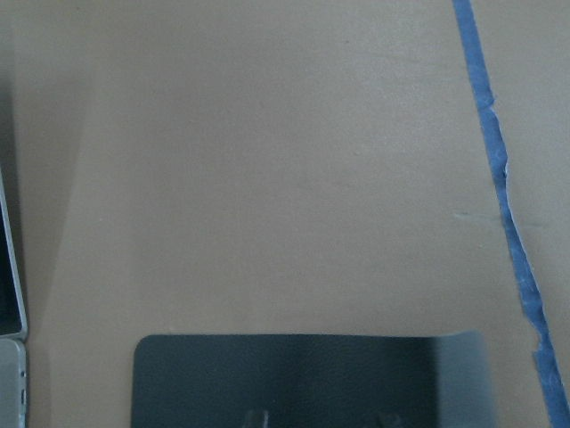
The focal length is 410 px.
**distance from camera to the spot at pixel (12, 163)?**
Maybe 275 mm.

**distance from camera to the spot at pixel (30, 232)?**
Maybe 262 mm.

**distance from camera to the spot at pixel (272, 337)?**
Maybe 225 mm.

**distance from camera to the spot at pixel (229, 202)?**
Maybe 245 mm.

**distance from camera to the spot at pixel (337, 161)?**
Maybe 239 mm.

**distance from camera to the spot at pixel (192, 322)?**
Maybe 234 mm.

